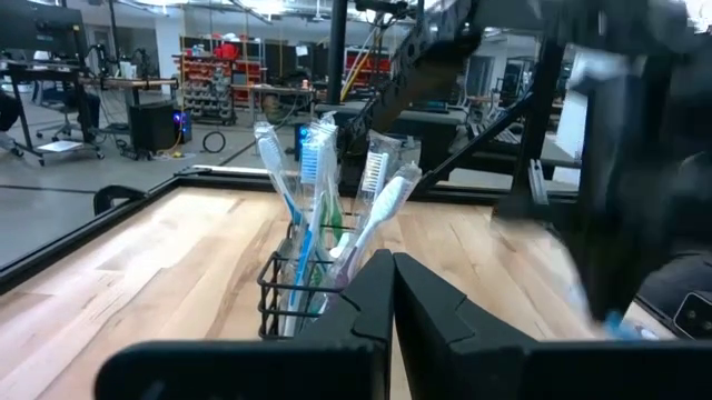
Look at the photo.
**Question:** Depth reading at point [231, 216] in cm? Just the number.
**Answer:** 62.6

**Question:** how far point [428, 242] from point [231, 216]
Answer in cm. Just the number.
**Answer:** 33.9

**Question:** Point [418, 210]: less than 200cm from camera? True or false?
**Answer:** True

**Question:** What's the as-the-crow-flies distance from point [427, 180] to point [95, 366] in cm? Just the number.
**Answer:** 61.9

